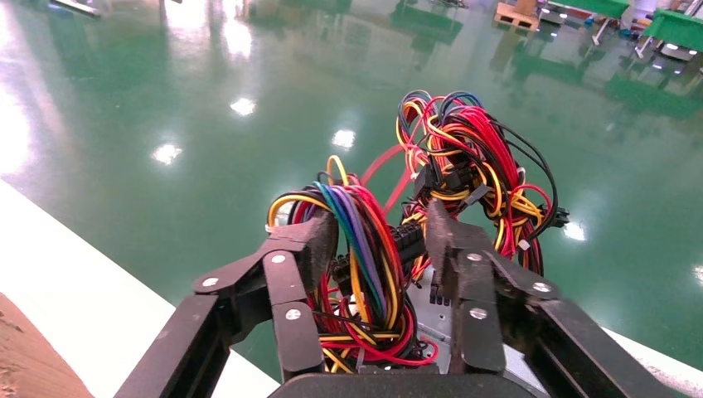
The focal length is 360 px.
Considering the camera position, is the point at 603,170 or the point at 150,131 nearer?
the point at 150,131

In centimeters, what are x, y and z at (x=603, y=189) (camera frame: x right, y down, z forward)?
(148.9, -8.2, 213.7)

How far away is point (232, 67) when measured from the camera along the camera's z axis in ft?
7.531

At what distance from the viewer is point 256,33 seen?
2.736 m

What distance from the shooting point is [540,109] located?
9.223 feet

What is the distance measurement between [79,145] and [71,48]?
1.015m

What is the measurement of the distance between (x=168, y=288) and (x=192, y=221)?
294mm

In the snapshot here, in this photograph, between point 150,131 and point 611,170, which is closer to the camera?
point 150,131

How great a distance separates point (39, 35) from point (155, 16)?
2.387ft

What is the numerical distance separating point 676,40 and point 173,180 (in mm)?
5594

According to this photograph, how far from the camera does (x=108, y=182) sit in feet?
4.798

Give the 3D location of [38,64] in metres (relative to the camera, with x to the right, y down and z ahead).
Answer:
(-1.755, -0.773, 1.995)

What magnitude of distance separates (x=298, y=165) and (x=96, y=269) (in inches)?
48.01

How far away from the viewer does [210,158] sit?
165.6 centimetres

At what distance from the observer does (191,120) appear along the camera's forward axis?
72.51 inches

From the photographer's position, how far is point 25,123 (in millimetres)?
1634

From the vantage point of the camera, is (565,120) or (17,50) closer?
(17,50)

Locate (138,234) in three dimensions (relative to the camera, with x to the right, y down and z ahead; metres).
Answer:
(-0.789, 0.113, 1.313)

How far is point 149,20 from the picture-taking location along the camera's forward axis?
2602 mm

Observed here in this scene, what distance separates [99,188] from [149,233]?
33.1 cm

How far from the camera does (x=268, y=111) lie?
2015 mm

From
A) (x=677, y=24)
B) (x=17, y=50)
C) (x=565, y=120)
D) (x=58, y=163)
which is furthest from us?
(x=677, y=24)

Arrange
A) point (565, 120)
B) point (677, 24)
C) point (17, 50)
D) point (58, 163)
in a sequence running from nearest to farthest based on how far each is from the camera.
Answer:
point (58, 163) → point (17, 50) → point (565, 120) → point (677, 24)
